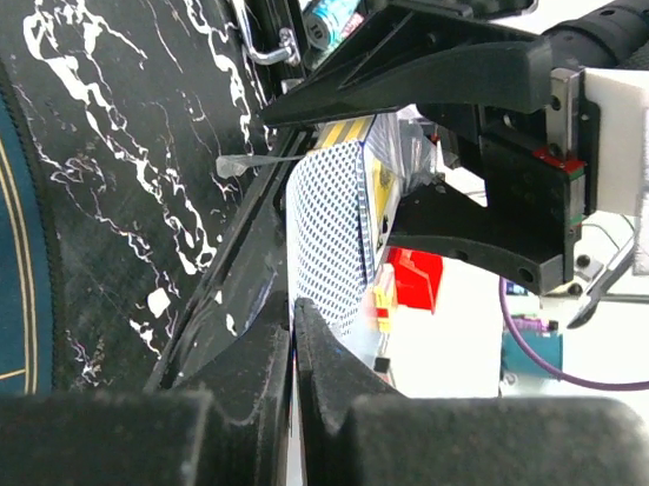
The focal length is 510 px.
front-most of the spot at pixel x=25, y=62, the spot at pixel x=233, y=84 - The spot at pixel x=25, y=62
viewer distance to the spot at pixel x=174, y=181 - 0.361 m
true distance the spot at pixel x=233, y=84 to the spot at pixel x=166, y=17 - 0.095 m
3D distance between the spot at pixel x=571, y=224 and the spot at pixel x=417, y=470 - 0.201 m
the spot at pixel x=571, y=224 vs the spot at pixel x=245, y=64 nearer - The spot at pixel x=571, y=224
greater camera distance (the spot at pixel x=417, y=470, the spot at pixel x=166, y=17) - The spot at pixel x=166, y=17
